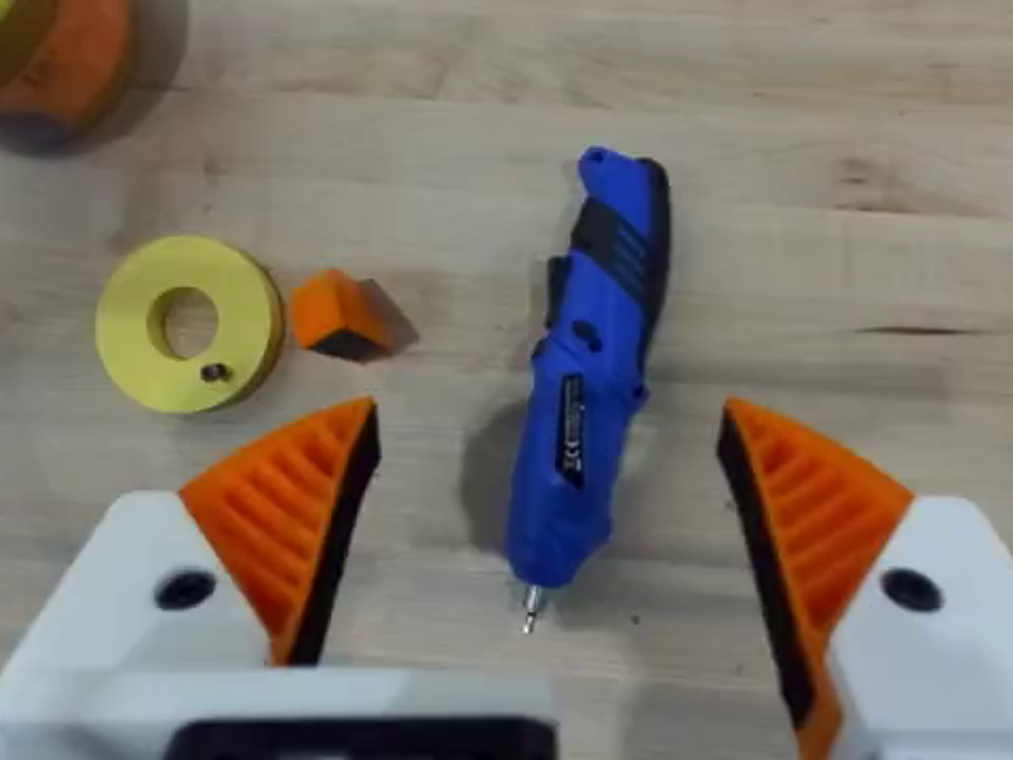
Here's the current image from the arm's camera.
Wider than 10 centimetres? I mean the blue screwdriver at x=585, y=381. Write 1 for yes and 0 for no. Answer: 0
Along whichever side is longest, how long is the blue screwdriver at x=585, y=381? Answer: 20.0 centimetres.
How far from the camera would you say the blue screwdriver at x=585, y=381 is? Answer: The depth is 34.6 centimetres.
